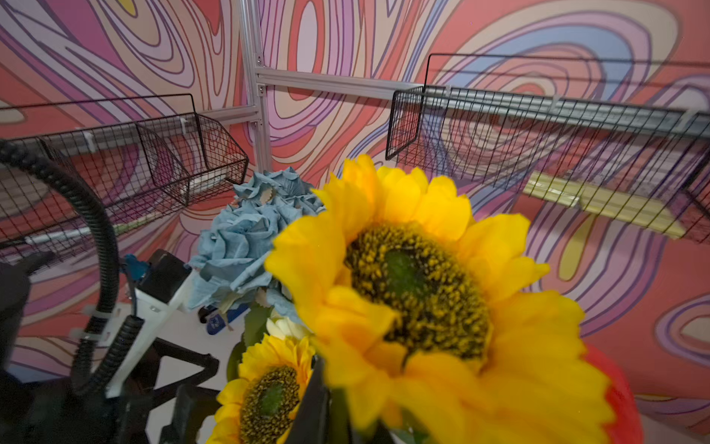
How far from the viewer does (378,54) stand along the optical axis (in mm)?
506

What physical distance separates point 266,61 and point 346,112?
0.24 meters

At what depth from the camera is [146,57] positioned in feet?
1.43

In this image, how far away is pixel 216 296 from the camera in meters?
0.17

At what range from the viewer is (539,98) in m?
0.39

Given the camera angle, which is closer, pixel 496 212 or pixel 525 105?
pixel 525 105

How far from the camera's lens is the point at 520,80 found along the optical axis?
427 mm

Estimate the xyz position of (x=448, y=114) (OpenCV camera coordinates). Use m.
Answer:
(0.177, -0.191, 0.493)

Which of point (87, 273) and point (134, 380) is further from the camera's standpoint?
point (87, 273)

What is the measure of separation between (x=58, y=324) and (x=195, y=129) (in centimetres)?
41.9

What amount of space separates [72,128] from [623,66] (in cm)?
82.5

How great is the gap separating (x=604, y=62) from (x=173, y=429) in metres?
0.62

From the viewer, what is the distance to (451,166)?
1.740 feet

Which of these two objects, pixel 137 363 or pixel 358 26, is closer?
pixel 137 363

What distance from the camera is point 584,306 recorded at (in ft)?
1.67

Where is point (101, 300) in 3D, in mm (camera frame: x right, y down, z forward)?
(-176, 51, 166)

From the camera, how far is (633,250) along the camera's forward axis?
1.464 ft
